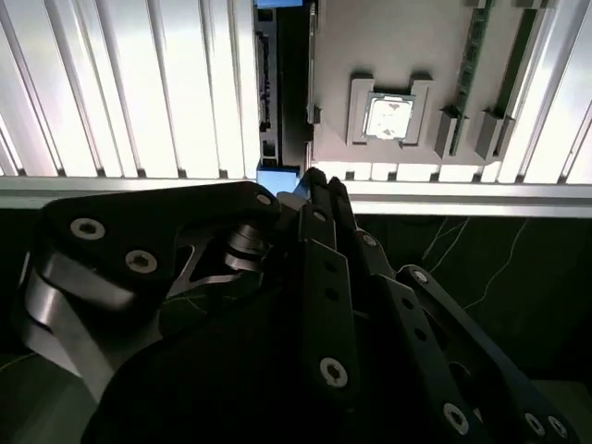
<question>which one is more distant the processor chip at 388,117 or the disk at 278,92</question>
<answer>processor chip</answer>
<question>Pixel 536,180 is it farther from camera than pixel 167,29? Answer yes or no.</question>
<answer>yes</answer>
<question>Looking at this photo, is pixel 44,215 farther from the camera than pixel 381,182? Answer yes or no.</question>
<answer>no</answer>
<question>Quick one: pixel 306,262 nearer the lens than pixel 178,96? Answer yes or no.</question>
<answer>yes</answer>
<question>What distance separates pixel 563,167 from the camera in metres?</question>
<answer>0.332</answer>
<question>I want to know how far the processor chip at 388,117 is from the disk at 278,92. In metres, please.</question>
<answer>0.162</answer>
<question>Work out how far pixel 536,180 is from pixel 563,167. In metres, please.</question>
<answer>0.024</answer>
